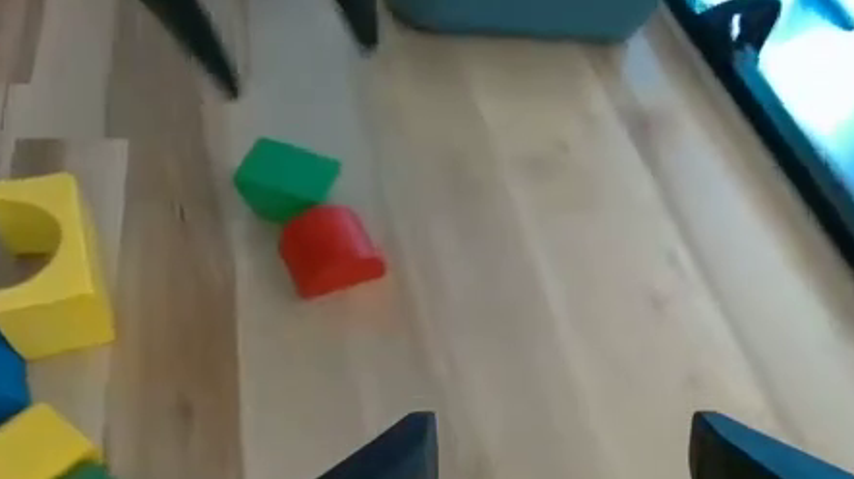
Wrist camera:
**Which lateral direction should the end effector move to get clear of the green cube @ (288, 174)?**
right

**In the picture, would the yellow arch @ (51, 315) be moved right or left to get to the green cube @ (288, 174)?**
right

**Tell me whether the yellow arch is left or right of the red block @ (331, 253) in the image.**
left

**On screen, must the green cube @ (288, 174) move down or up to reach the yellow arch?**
down

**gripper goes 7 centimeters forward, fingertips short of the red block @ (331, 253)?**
yes

